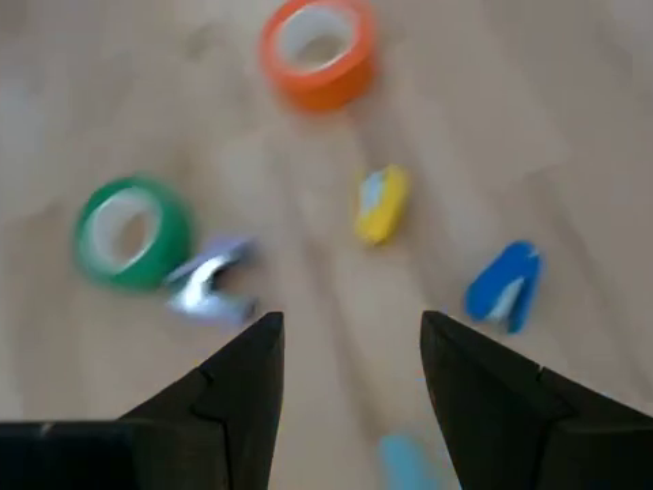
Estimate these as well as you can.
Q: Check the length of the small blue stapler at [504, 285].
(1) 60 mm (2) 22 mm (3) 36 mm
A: (3) 36 mm
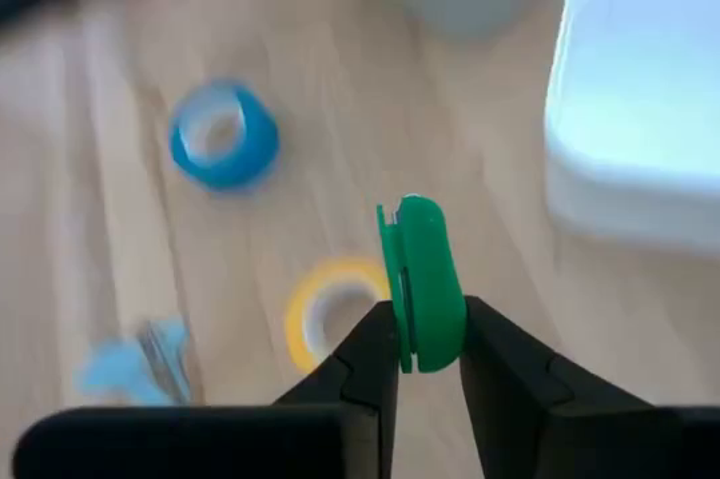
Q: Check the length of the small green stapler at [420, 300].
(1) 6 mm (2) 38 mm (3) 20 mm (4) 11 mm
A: (2) 38 mm
